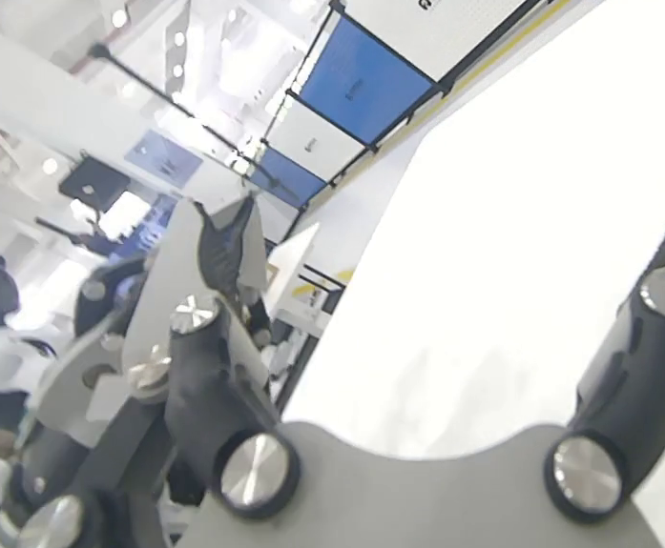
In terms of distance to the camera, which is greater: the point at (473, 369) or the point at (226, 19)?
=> The point at (226, 19).
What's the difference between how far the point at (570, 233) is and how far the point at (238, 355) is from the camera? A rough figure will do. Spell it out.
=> Eighteen centimetres.
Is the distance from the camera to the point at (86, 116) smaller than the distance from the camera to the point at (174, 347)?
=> No.
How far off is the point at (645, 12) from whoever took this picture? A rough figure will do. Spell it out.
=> Twenty-seven centimetres.
